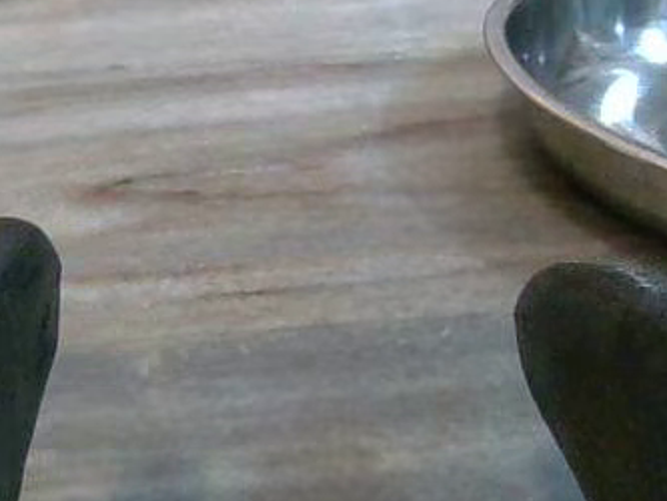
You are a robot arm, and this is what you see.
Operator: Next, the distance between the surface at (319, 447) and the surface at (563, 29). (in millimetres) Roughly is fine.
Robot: About 152 mm apart.
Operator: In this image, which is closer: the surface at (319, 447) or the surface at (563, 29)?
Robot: Pretty sure it's the surface at (319, 447).
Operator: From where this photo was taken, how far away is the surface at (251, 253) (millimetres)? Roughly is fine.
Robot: Looks like 192 mm.
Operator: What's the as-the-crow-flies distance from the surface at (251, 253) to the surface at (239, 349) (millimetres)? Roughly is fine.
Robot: ~33 mm
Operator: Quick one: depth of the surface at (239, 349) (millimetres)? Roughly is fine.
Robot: Maybe 166 mm.
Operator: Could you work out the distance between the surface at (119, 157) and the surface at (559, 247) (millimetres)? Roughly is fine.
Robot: It's about 120 mm.
